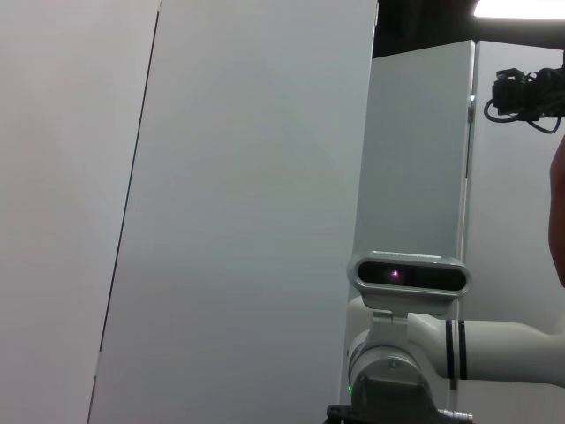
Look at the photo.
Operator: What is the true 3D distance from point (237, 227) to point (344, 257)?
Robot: 18.0 cm.
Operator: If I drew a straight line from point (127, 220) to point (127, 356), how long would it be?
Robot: 22.0 cm.
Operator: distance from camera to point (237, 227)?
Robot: 88.2 cm.
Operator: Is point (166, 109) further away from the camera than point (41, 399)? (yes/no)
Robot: Yes.
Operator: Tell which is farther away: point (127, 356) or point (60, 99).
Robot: Point (127, 356).
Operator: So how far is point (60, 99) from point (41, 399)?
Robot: 39.5 cm.
